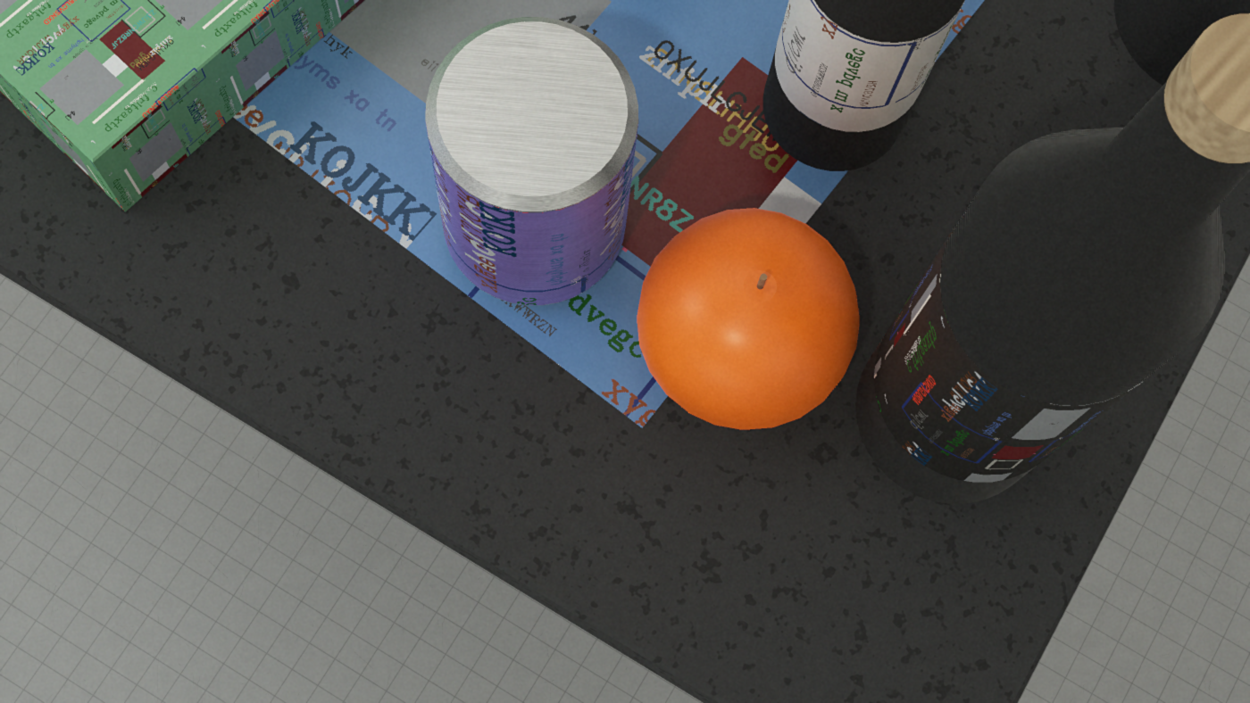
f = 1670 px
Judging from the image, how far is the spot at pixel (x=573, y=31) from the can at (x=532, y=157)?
0.050 m
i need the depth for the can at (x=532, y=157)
0.572 m
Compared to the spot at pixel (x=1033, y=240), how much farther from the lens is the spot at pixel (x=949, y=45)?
0.252 m
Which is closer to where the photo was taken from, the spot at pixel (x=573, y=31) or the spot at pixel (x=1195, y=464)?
the spot at pixel (x=573, y=31)
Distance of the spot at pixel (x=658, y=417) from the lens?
0.661 m
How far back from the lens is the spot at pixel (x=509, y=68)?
0.581 m
